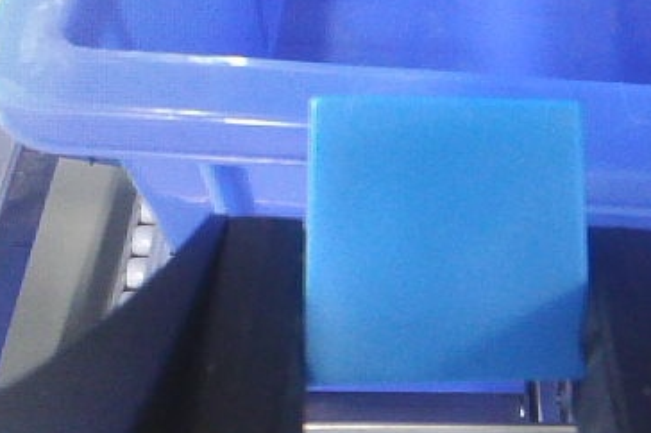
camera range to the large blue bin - 176 millimeters
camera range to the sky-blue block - 104 millimeters
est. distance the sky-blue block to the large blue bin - 82 millimeters
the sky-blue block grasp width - 33 millimeters
